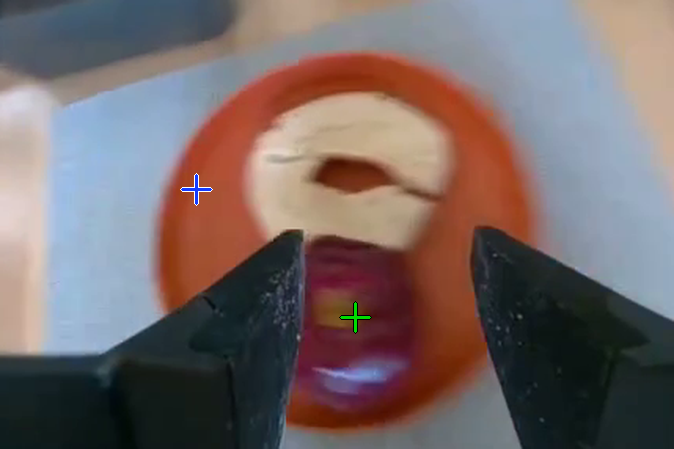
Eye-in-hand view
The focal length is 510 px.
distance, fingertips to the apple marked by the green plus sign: 9.1 cm
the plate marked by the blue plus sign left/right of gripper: left
